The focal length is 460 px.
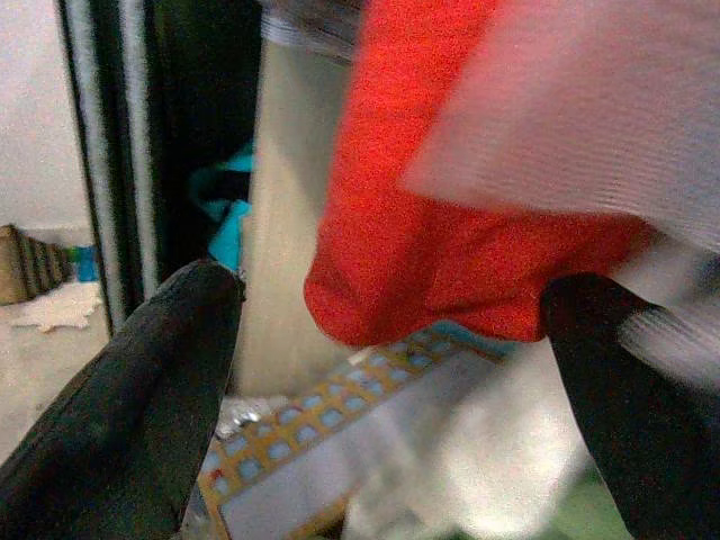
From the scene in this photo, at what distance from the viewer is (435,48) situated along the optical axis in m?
0.067

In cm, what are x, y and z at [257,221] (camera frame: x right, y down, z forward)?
(-10.8, -4.5, 47.7)

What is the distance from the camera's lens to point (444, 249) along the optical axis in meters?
0.087

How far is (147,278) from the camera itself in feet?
1.422

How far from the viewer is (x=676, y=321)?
0.065 m

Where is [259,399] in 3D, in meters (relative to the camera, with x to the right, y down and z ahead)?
(-0.142, 0.190, 0.642)

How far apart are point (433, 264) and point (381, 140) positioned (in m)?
0.029

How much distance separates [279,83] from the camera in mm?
406

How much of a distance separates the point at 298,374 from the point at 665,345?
0.616 meters

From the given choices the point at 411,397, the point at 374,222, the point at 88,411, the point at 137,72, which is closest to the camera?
the point at 88,411

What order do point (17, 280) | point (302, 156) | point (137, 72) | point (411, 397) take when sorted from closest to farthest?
1. point (137, 72)
2. point (302, 156)
3. point (411, 397)
4. point (17, 280)

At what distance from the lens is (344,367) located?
675 mm

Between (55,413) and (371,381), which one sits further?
(371,381)

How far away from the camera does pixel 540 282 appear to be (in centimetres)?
9.8

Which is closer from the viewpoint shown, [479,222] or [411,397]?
[479,222]

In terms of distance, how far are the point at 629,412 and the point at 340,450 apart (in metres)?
0.510

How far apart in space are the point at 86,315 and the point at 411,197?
120.6 centimetres

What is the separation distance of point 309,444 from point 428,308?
0.509 m

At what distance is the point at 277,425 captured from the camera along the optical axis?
60.2cm

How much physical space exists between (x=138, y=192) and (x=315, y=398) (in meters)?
0.368

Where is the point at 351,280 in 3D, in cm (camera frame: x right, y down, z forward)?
(-0.2, 0.3, 8.1)

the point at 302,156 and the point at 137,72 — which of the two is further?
the point at 302,156

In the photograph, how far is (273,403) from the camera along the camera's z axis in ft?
2.123
